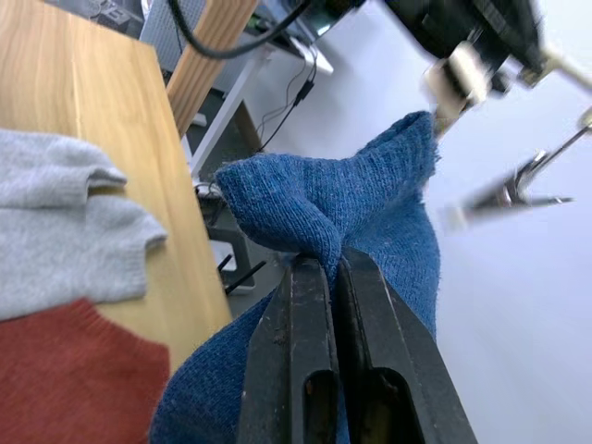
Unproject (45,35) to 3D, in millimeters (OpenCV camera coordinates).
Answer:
(-280, -203, 396)

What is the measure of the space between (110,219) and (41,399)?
13.1cm

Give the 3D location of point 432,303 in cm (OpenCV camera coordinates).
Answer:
(4.7, 3.0, 12.4)

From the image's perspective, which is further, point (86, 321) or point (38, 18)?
point (38, 18)

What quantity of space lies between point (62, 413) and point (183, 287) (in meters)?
0.113

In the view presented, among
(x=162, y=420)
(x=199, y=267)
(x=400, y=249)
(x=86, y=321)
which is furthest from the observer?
(x=199, y=267)

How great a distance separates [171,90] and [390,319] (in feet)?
1.561

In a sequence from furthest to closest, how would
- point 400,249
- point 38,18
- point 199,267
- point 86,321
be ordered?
point 38,18 > point 199,267 > point 86,321 > point 400,249

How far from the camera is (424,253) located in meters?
0.128

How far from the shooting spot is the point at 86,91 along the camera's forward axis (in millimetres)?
375

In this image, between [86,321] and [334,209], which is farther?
[86,321]

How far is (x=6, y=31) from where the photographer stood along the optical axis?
1.193 feet

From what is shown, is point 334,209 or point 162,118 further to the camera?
point 162,118

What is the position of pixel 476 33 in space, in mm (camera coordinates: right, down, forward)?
(70, -72, 139)

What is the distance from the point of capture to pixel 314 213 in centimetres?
9.4

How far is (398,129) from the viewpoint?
0.127m

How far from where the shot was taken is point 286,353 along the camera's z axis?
0.062m

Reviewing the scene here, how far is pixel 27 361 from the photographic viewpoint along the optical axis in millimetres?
190

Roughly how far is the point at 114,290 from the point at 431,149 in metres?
0.219

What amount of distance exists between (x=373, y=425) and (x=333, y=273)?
0.113ft

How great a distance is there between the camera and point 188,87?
46.4cm

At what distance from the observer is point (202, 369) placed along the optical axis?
0.310 ft

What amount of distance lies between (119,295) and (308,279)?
209 mm
